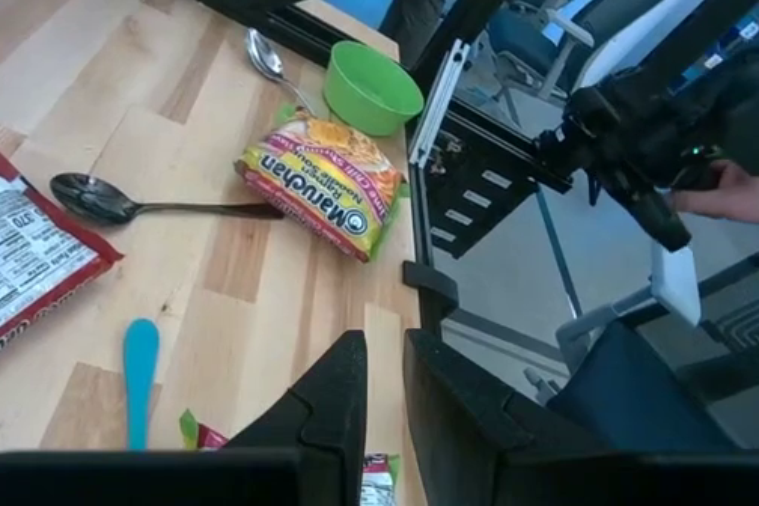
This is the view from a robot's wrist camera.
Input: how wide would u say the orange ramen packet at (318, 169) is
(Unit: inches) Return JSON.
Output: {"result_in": 4.6}
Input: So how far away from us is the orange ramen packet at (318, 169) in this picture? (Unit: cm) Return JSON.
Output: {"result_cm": 39.0}
